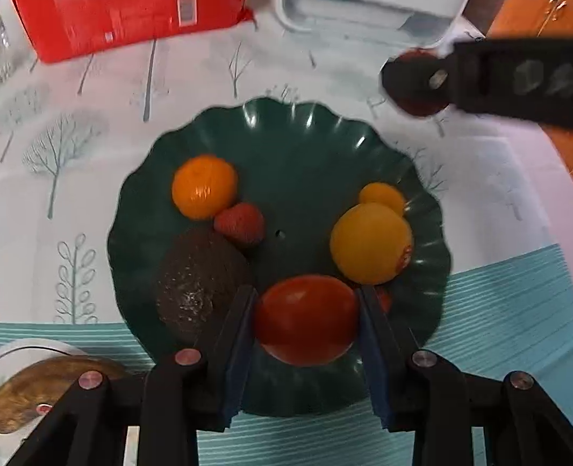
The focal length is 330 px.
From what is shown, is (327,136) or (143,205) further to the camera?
(327,136)

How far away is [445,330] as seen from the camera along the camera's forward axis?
22.6 cm

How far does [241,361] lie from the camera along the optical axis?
9.0 cm

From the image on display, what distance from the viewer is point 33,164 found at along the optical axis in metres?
0.24

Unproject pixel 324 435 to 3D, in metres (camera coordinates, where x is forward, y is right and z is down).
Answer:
(0.187, 0.024, 0.133)

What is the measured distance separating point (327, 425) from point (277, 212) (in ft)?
0.51

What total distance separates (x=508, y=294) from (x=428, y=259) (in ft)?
0.34

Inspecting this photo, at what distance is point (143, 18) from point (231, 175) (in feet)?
0.85

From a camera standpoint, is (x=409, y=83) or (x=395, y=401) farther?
(x=409, y=83)

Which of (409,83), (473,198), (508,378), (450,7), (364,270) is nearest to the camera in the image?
(508,378)

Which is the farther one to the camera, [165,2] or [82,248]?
[165,2]

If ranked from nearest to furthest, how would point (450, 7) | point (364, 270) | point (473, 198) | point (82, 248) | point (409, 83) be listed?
point (409, 83) < point (364, 270) < point (82, 248) < point (473, 198) < point (450, 7)

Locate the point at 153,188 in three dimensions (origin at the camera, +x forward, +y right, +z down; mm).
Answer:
(228, -98, -31)

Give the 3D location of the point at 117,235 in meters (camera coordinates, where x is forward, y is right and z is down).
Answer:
(0.204, -0.114, 0.003)

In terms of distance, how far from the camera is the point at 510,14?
1305mm

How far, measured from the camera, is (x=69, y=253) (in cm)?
21.7

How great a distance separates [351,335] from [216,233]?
0.11 metres

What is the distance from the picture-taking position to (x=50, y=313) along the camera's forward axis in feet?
0.64

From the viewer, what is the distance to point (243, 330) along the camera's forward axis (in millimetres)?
97

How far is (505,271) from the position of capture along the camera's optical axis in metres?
0.25

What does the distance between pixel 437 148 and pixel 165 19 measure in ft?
1.12

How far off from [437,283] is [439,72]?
163mm

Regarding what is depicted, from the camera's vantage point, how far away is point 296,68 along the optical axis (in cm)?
33.4
